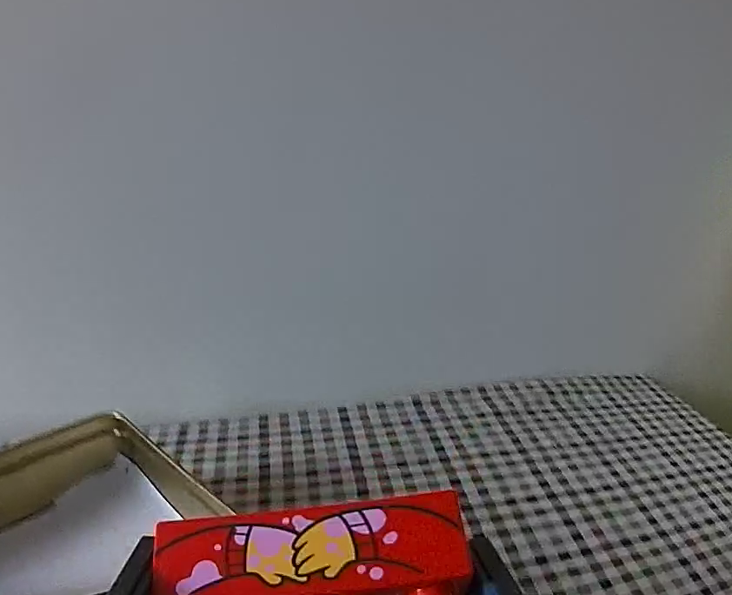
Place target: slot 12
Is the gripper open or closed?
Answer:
Partly open, around an object
The spot at (109, 296) is how far from the camera?
Answer:
About 35.4 cm
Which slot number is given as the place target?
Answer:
The place target is slot 12.
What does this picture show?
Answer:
A red block-like item with cartoon hands on it is at the gripper, above a checked surface with a metal-rimmed tray on the left and a plain pale wall behind.
does the spot at (591, 77) sit further than 60 cm away from the lens
Answer yes or no.
Answer:
No
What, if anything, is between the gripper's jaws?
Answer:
A red block-like item printed with cartoon hands is between the jaws.
In terms of depth, which comes first from the camera: the red brick @ (311, 564) or the checked counter @ (611, 505)?
Answer:
The red brick
